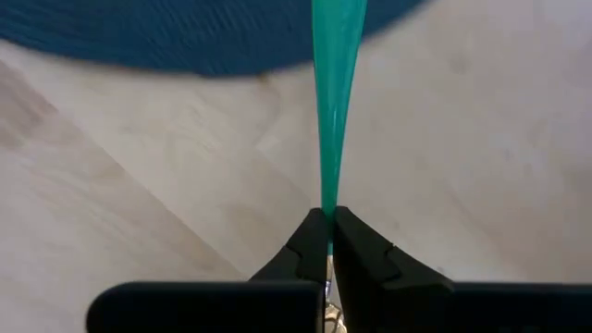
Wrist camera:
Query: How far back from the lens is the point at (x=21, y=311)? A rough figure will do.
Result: 139 mm.
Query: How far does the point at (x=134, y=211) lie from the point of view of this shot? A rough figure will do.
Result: 141 mm.
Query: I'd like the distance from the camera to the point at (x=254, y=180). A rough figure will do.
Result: 145 mm.
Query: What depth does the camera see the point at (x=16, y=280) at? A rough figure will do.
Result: 138 mm.
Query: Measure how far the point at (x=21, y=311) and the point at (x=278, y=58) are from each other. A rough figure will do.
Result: 168 mm.
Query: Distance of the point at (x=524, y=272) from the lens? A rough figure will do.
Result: 154 mm.
